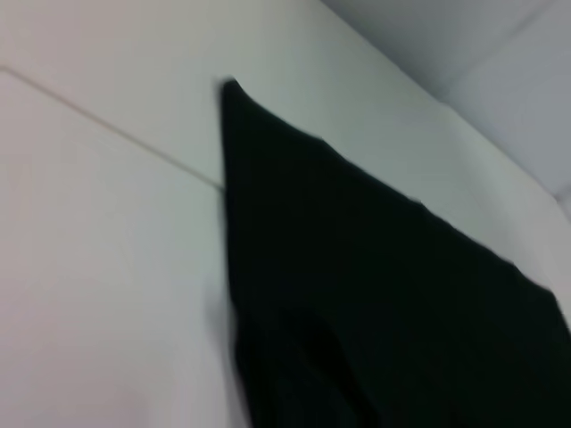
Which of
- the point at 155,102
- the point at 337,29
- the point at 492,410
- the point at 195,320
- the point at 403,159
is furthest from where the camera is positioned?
the point at 337,29

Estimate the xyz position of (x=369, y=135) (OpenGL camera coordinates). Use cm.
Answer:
(9.7, 8.8, -58.7)

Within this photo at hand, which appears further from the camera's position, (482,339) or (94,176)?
(482,339)

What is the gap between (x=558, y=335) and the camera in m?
0.61

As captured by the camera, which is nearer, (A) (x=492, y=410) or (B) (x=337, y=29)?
(A) (x=492, y=410)

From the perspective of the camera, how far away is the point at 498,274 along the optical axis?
598 millimetres

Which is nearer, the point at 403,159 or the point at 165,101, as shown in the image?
the point at 165,101

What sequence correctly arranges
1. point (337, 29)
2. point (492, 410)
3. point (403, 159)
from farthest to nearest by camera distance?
point (337, 29) > point (403, 159) > point (492, 410)

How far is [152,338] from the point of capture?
0.779ft

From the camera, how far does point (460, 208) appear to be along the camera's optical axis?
654 mm

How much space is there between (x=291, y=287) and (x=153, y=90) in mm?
155

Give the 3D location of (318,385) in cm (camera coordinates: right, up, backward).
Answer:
(2.1, -8.9, -28.7)

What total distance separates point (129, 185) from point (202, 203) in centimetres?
4.8

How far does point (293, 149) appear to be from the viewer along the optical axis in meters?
0.44

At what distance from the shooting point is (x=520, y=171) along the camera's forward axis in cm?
105.3

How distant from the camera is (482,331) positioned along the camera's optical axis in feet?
1.57

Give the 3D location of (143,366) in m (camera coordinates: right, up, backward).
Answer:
(-0.056, -0.062, -0.227)

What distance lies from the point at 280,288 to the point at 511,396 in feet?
0.81

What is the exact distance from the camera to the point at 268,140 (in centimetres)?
41.6

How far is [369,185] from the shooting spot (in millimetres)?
501

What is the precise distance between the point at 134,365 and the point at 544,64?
92.1cm

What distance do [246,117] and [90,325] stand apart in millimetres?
234

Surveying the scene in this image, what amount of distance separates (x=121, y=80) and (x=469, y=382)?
1.064ft
